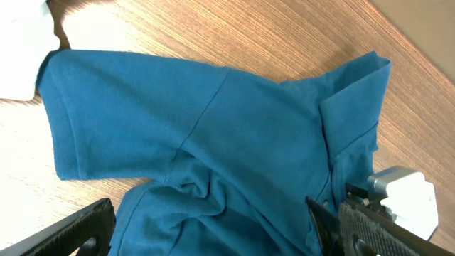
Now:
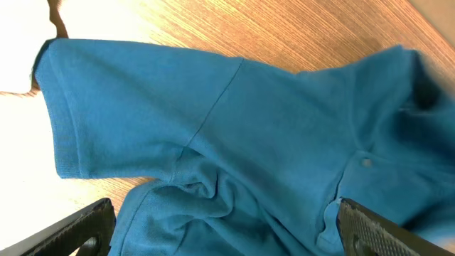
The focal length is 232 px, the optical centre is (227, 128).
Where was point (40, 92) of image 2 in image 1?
[41, 99]
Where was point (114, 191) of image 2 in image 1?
[113, 193]
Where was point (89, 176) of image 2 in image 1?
[88, 177]
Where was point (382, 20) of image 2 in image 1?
[360, 32]
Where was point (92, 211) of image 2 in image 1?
on the gripper
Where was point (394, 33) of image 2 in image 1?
[372, 44]
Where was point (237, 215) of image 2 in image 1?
[229, 214]
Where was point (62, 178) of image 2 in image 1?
[61, 179]
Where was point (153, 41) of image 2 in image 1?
[149, 52]
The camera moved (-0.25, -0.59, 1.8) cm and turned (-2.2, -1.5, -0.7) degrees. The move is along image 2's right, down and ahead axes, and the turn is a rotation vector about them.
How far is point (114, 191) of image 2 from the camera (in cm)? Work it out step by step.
Match in image 1: (113, 193)
Lens distortion: small
With the camera's turn undone = (113, 193) rotated by (2.2, 1.5, 0.7) degrees = (121, 181)
Parallax in y = 181 − 191 = -10 px
Pixels from centre = 181 − 128 = 53 px
Depth = (focal length × move down − pixels from centre × move ahead) ÷ parallax = (232 × (-0.59) − 53 × 1.8) ÷ (-10) = (-136.88 − 95.4) ÷ (-10) = -232.28 ÷ (-10) = 23.2 cm
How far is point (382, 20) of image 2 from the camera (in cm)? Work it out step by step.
Match in image 1: (360, 32)
Lens distortion: small
With the camera's turn undone = (360, 32) rotated by (2.2, 1.5, 0.7) degrees = (372, 22)
Parallax in x = 372 − 382 = -10 px
Pixels from centre = 372 − 227 = 145 px
Depth = (focal length × move right − pixels from centre × move ahead) ÷ parallax = (232 × (-0.25) − 145 × 1.8) ÷ (-10) = (-58 − 261) ÷ (-10) = -319 ÷ (-10) = 31.9 cm
